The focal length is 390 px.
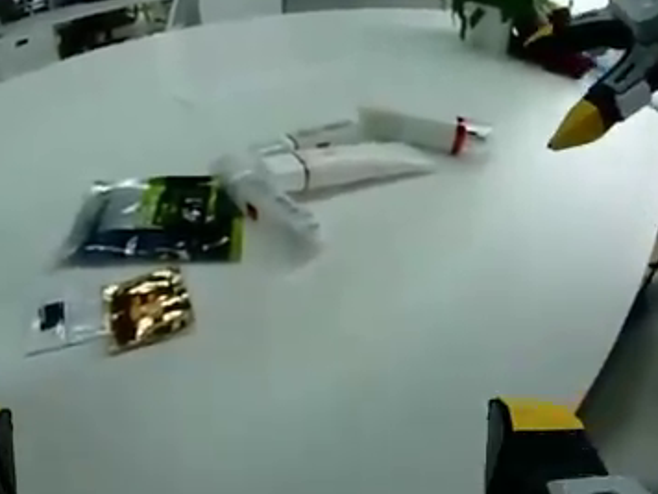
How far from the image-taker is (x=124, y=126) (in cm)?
46.2

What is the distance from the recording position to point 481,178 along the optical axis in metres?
0.415

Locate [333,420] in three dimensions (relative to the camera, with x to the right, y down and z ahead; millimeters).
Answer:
(6, 99, 210)

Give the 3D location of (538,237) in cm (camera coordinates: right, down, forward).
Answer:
(21.0, -0.6, 34.7)

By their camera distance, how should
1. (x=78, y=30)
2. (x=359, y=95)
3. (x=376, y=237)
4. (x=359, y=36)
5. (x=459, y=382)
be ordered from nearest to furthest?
(x=459, y=382), (x=376, y=237), (x=359, y=95), (x=359, y=36), (x=78, y=30)

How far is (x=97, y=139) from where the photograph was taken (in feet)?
1.430

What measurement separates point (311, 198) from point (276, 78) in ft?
1.140

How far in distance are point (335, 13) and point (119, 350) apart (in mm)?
1272

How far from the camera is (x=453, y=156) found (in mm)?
446

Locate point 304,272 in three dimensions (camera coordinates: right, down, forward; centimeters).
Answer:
(-1.9, 1.9, 29.4)

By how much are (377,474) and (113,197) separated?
0.328 meters

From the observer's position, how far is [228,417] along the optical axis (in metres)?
0.204

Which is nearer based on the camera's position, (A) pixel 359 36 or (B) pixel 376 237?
(B) pixel 376 237

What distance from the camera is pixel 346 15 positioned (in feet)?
3.776

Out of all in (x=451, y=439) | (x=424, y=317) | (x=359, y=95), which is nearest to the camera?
(x=451, y=439)

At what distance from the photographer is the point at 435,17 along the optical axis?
51.16 inches

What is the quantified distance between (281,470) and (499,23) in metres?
1.114

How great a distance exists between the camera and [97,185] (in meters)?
0.352

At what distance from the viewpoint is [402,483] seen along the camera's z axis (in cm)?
18.4

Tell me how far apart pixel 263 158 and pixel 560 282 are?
299mm

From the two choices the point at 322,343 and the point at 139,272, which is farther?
the point at 139,272

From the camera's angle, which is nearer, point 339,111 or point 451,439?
point 451,439

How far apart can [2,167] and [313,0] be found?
139.22 inches
